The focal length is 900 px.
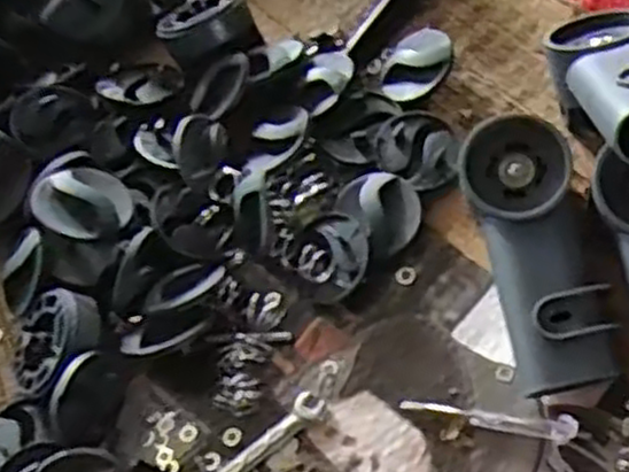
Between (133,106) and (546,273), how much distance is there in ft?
1.038

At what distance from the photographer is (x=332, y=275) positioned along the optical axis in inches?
22.27

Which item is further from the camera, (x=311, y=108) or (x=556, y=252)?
(x=311, y=108)

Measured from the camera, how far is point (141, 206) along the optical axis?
1.962 ft

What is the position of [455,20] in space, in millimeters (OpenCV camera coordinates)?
(102, -156, 644)

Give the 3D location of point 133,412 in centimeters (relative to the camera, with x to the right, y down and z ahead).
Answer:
(-10.9, 10.9, 57.7)

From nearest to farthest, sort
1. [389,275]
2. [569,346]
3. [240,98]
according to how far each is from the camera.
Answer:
[569,346]
[389,275]
[240,98]

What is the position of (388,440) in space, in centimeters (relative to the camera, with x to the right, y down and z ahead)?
(4.4, 12.0, 52.7)

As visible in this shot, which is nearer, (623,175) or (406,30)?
(623,175)

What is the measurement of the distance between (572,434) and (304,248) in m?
0.198

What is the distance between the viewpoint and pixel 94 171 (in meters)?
0.606

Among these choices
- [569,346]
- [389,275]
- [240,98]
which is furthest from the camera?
[240,98]

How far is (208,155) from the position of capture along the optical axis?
60.8cm

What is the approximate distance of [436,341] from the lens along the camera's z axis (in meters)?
0.543

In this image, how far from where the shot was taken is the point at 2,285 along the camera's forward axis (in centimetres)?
62.5

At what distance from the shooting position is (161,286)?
0.568 m

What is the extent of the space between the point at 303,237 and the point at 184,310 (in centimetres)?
8.5

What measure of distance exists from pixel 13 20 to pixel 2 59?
2.9cm

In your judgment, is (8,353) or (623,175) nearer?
(623,175)

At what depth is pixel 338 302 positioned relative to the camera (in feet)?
1.849

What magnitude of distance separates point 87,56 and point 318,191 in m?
0.195

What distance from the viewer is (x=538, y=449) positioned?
1.650 ft

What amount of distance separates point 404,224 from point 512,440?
0.149 metres
